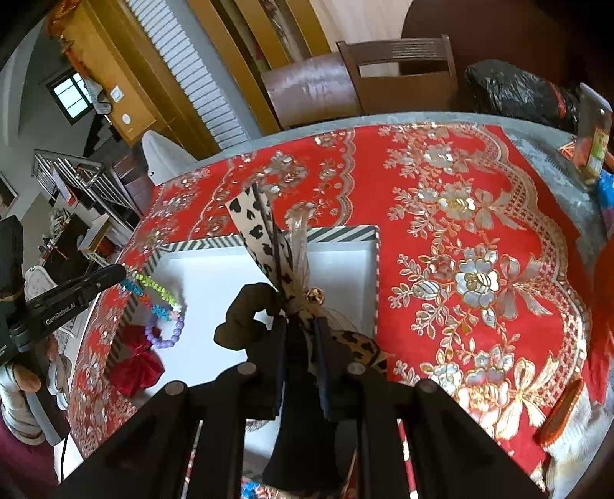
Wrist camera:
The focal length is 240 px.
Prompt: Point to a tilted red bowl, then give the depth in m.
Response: I don't see any tilted red bowl in this image.

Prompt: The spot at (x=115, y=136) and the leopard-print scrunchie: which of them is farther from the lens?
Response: the spot at (x=115, y=136)

